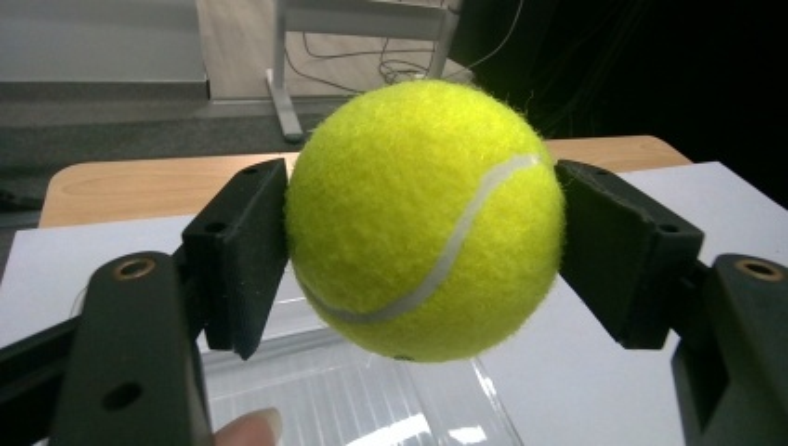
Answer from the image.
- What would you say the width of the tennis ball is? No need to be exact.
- Measured across, the tennis ball comes to 7cm.
